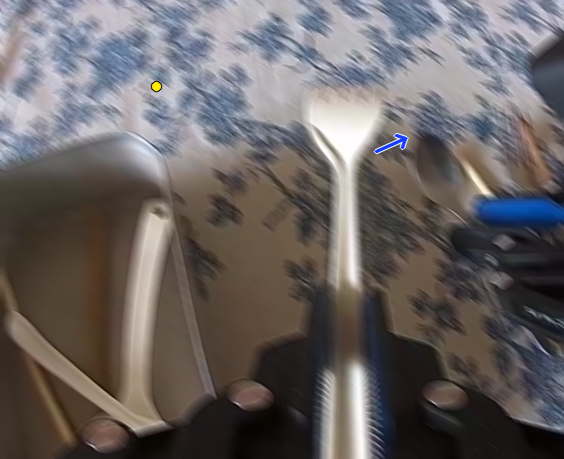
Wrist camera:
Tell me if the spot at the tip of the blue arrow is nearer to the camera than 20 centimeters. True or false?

False.

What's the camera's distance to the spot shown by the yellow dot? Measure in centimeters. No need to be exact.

Roughly 30 centimeters.

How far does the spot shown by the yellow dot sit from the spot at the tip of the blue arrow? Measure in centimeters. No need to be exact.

Roughly 17 centimeters.

